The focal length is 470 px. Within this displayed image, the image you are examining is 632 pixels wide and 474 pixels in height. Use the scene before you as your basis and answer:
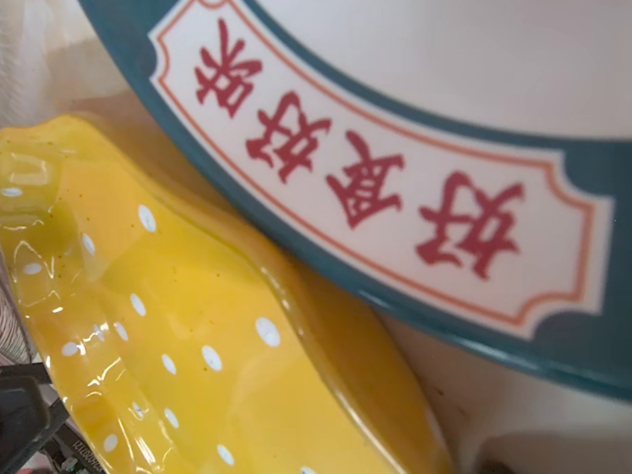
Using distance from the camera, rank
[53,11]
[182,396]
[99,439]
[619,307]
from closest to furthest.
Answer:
[619,307], [53,11], [182,396], [99,439]

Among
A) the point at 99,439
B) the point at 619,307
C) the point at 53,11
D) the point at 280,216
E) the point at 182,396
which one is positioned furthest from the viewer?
the point at 99,439

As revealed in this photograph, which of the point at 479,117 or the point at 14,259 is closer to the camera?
the point at 479,117

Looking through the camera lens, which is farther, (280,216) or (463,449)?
(463,449)

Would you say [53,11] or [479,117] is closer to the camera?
[479,117]

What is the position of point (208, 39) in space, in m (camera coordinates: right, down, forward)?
(-0.020, -0.033, 0.081)

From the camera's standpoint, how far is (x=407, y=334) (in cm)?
9.9

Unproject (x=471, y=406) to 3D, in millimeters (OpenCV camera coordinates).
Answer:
(30, 31, 97)

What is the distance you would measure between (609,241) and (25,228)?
17.2 centimetres

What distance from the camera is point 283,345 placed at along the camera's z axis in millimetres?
108

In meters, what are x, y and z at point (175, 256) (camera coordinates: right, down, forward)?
(-0.038, 0.005, 0.120)

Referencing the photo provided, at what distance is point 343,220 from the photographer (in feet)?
0.25

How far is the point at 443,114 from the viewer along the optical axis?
67 mm

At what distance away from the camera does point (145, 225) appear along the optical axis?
0.404 feet

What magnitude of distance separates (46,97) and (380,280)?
13.6 centimetres

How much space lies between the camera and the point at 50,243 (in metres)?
0.16

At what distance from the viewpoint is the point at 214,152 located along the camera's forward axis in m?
0.09

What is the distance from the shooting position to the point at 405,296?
73 millimetres

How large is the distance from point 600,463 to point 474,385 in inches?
0.85

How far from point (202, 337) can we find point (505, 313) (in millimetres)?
88

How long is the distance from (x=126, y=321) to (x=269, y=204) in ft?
0.34

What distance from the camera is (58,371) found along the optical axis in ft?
0.62

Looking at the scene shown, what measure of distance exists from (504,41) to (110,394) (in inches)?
7.72
